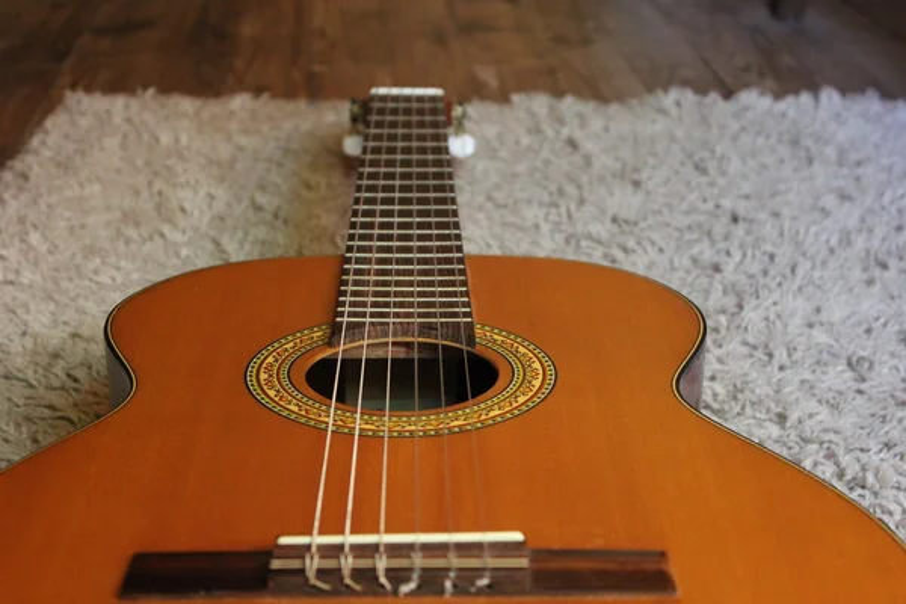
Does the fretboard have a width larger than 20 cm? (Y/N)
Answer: N
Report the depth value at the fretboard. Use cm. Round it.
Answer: 95 cm
